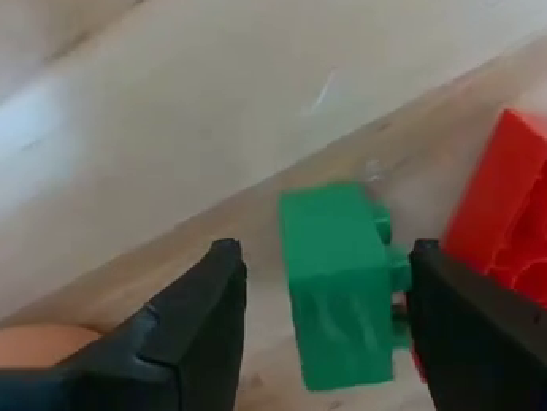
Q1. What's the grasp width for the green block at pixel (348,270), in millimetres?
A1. 22 millimetres

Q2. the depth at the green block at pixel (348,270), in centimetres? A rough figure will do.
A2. 9 centimetres

